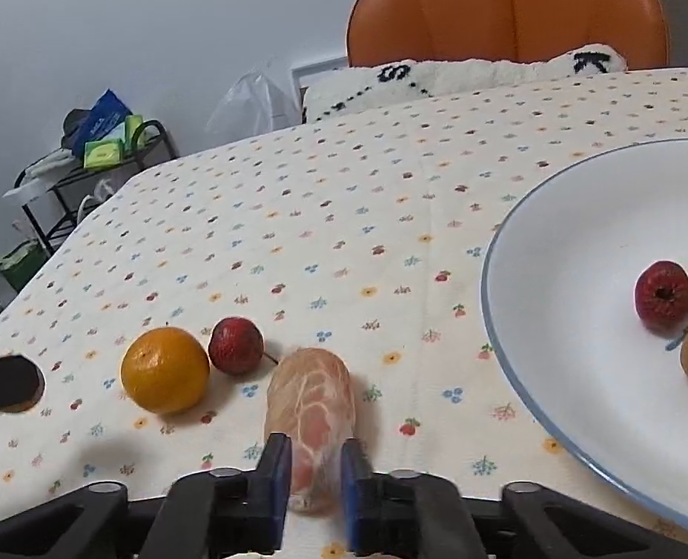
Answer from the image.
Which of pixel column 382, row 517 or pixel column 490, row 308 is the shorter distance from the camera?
Pixel column 382, row 517.
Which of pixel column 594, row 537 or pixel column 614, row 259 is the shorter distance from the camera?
Pixel column 594, row 537.
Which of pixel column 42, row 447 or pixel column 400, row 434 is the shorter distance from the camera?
Pixel column 400, row 434.
